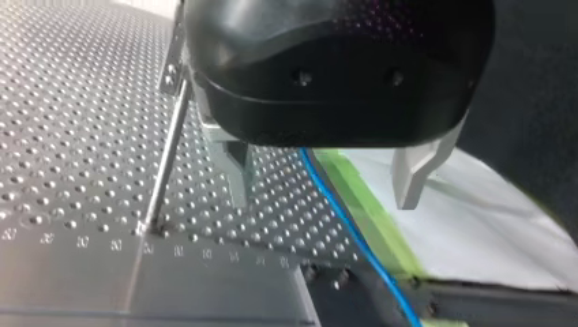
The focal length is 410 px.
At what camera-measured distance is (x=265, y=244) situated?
0.328 m

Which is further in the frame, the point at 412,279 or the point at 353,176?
the point at 353,176

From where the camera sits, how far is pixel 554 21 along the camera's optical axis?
68.8 centimetres

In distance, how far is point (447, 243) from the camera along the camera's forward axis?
448mm

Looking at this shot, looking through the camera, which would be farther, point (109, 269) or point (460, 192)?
point (460, 192)

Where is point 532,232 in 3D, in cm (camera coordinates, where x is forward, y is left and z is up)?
(58.1, -33.4, -7.8)

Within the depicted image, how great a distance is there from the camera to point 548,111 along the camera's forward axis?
0.702 m

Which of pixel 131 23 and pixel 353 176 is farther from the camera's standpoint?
pixel 131 23

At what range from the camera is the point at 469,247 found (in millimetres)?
461

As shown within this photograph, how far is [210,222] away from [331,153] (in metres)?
0.252

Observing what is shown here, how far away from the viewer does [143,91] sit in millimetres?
488

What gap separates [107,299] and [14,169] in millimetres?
134

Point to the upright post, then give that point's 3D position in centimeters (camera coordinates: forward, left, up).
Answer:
(164, 160), at (27.3, 8.5, 1.1)

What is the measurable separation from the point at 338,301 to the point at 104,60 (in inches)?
16.70

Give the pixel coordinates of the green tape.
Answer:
(368, 220)

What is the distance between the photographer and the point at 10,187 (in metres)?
0.281

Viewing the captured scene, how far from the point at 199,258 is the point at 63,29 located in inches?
17.72

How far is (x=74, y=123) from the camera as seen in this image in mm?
379

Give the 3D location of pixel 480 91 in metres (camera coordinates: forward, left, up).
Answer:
(0.790, -0.355, 0.161)
